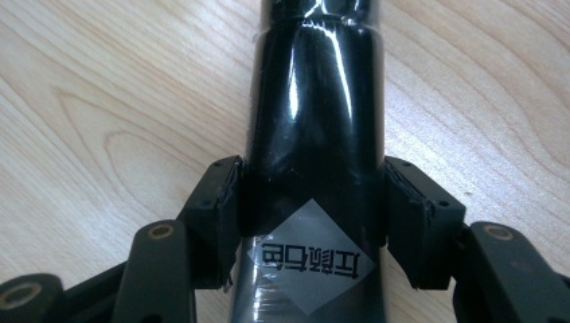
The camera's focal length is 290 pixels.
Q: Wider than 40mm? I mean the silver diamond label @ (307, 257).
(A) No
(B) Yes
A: (A) No
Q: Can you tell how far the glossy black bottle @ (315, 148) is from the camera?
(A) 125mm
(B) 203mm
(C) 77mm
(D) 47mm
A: (C) 77mm
